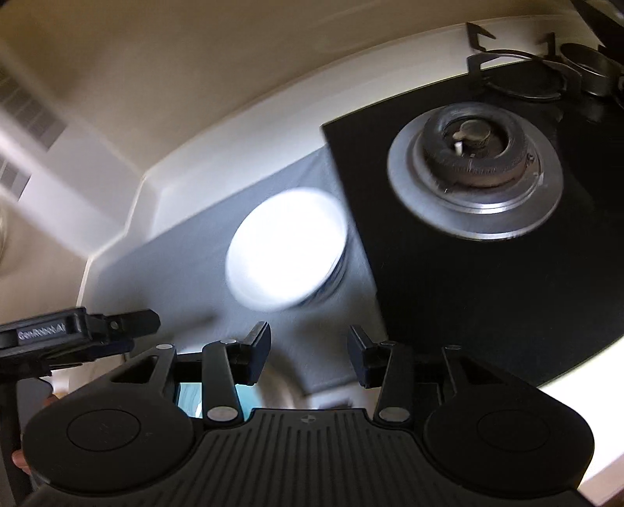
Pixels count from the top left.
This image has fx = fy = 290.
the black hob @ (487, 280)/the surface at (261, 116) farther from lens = the surface at (261, 116)
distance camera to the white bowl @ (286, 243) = 29.0 cm
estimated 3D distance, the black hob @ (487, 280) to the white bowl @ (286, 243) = 19.2 cm
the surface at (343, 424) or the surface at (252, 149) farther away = the surface at (252, 149)
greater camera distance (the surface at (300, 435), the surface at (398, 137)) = the surface at (398, 137)
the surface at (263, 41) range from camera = 35.4 cm
